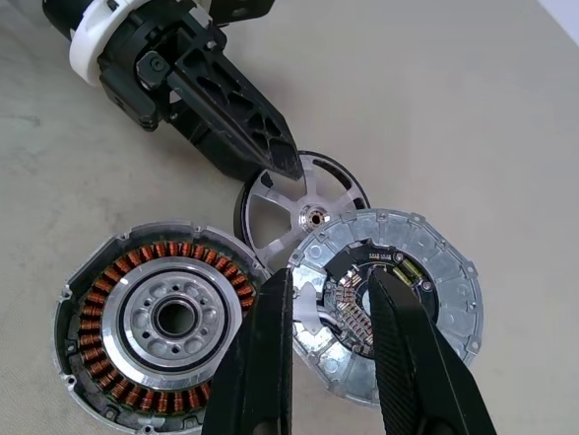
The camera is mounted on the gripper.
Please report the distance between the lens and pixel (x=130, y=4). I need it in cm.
Estimated at 16.7 centimetres.
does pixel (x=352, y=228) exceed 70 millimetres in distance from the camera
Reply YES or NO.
YES
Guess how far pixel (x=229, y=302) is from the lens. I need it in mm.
185 millimetres.
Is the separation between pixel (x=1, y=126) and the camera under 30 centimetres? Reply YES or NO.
YES
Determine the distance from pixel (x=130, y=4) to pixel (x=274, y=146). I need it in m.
Close to 0.087 metres.
